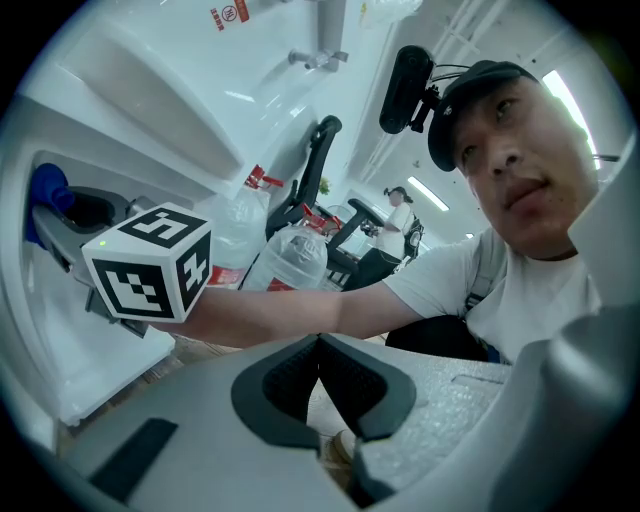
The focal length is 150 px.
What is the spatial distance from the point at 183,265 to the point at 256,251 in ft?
1.214

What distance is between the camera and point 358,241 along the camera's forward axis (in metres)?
4.357

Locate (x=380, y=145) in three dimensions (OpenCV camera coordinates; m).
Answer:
(1.235, -2.262, 2.571)

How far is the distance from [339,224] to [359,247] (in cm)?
390.8

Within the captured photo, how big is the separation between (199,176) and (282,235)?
37.7 cm

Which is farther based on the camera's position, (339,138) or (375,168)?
(375,168)

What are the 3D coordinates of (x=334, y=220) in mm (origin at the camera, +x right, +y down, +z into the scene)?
(56, -139, 581)

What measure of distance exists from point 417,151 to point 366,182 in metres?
1.852

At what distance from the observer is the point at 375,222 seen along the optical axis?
31.24 inches

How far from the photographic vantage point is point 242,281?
21.52 inches

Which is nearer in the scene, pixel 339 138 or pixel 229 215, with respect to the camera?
pixel 229 215

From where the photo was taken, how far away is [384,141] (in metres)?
2.412

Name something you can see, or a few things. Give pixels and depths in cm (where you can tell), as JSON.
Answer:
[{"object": "cloth", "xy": [49, 190]}, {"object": "office chair", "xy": [315, 170], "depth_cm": 75.1}]

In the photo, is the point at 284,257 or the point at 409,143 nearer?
the point at 284,257

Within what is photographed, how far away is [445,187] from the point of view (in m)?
2.746

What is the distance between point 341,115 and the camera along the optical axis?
109.7cm

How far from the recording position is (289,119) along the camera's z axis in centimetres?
21.6

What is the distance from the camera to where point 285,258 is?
0.498 metres
